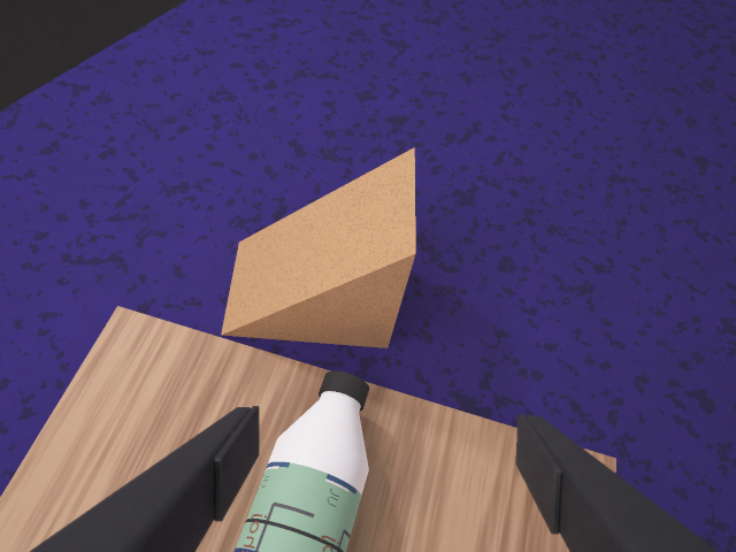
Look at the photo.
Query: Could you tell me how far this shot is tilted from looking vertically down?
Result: 33 degrees
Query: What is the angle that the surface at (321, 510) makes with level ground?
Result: 20 degrees
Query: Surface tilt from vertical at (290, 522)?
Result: 83 degrees
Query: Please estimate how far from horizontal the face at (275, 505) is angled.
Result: 29 degrees
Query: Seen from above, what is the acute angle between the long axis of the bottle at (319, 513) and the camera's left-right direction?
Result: 74 degrees
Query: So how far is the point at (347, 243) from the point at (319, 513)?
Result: 6 inches
